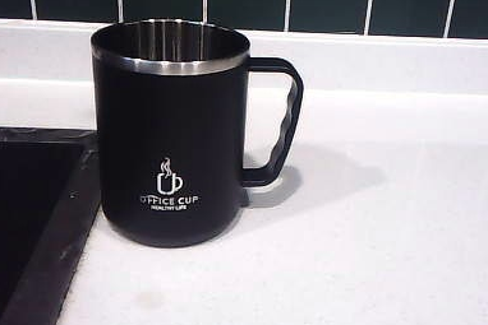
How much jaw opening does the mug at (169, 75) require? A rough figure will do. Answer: around 11 cm
